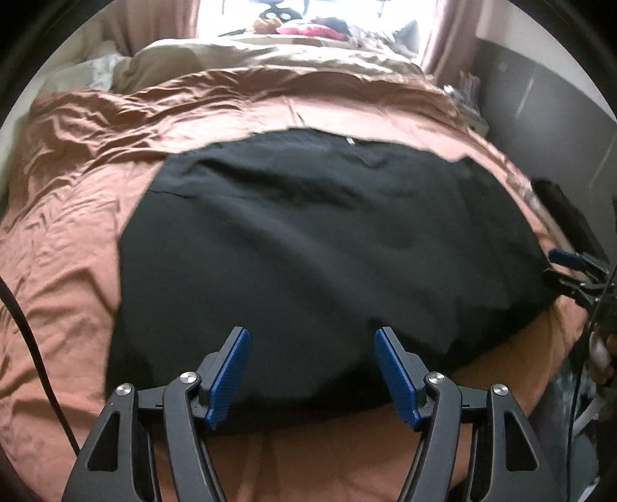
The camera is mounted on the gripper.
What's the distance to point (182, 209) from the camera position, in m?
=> 0.197 m
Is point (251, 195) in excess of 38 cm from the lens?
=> No
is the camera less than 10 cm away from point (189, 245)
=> No
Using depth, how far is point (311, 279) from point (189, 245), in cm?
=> 10.5 cm
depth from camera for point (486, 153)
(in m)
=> 0.539 m
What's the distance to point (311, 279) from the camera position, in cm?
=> 18.2 cm
